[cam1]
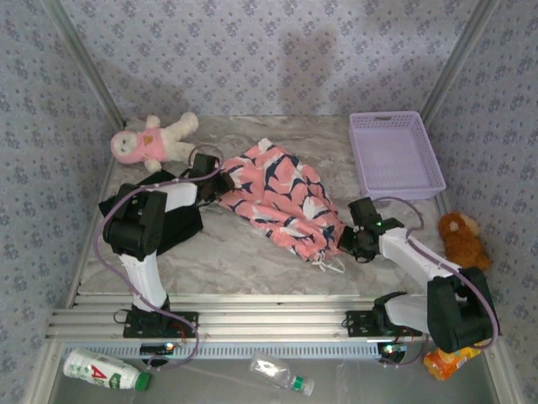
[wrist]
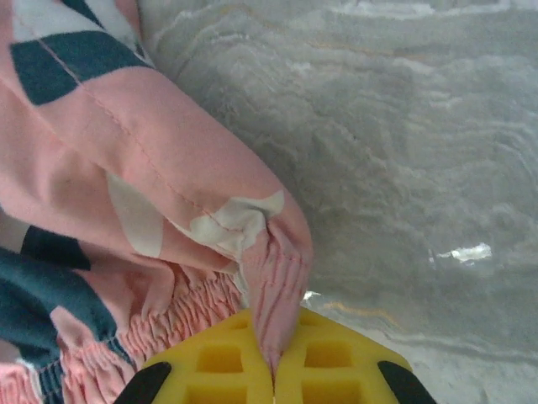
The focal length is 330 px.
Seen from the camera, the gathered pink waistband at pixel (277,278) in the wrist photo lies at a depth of 7.9 cm.
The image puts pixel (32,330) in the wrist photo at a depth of 11.9 cm.
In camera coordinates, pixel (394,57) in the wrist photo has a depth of 8.5 cm.
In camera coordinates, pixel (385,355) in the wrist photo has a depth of 6.5 cm.
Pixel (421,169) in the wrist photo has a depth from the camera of 9.1 cm.
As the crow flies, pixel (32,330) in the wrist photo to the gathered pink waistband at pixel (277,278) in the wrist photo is 10.2 cm.
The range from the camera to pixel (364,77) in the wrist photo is 8.8 cm.
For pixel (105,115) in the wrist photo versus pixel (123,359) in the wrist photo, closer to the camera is pixel (105,115) in the wrist photo.
